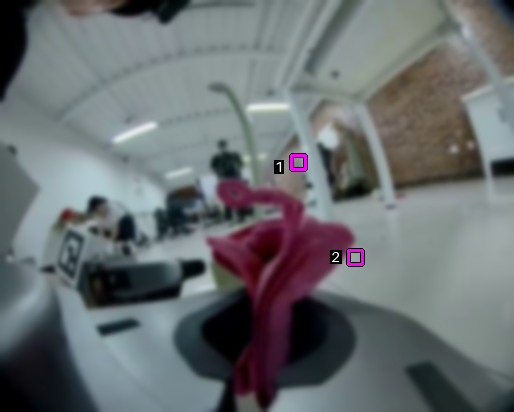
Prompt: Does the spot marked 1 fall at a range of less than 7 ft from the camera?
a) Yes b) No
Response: b)

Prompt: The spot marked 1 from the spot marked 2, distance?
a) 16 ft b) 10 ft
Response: a)

